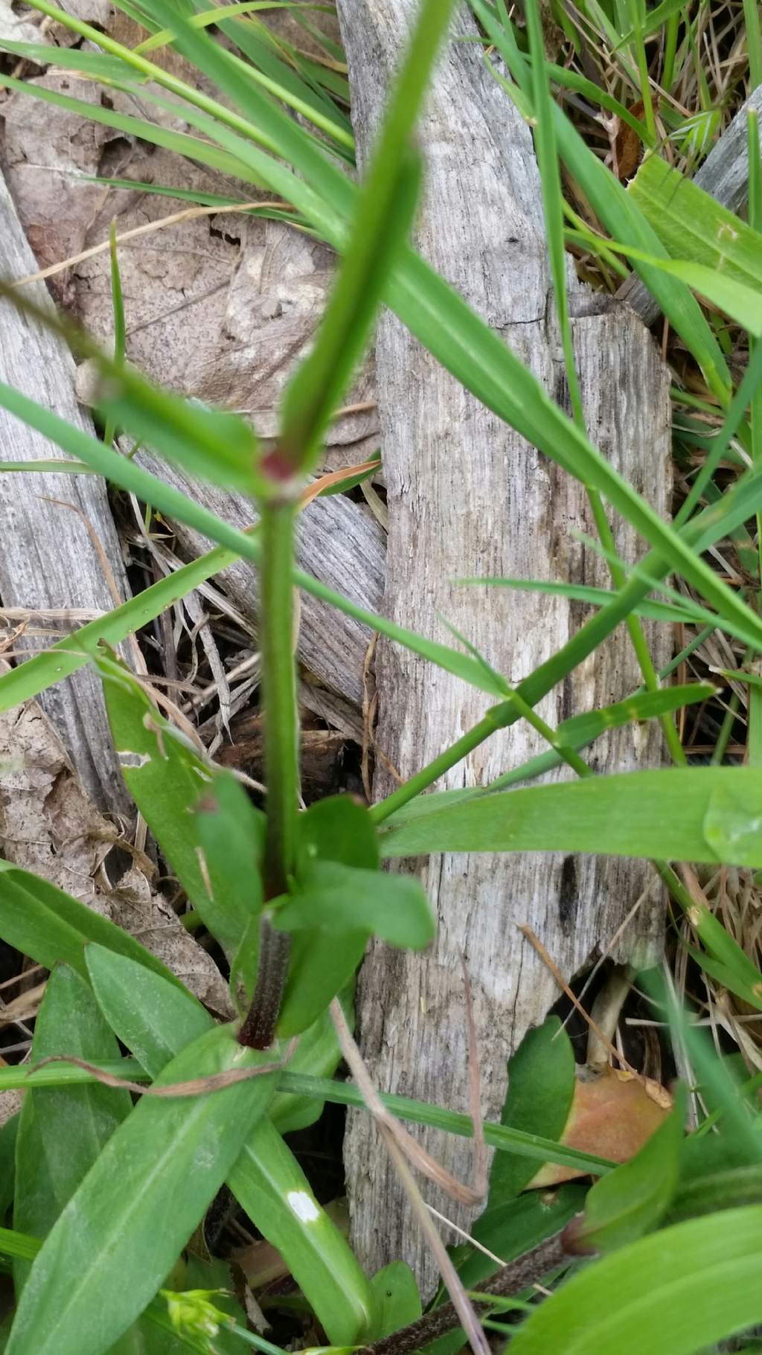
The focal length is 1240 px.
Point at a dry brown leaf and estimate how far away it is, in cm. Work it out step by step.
Position in the image: (608, 1120)
Edges: (527, 1187), (656, 1083)
Size in pixels = sqrt((656 - 527)^2 + (1187 - 1083)^2) = 166 px
Real size ≈ 4.5 cm
Distance = focal length * real size / size in pixels = 1240 * 4.5 / 166 = 33.6 cm
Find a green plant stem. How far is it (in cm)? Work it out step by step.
Position in the image: (275, 760)
Edges: (267, 1045), (280, 500)
Size in pixels = sqrt((280 - 267)^2 + (1045 - 500)^2) = 545 px
Real size ≈ 8.8 cm
Distance = focal length * real size / size in pixels = 1240 * 8.8 / 545 = 20.0 cm
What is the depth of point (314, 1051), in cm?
30.8
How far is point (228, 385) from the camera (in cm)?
44.0
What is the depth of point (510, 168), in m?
0.402
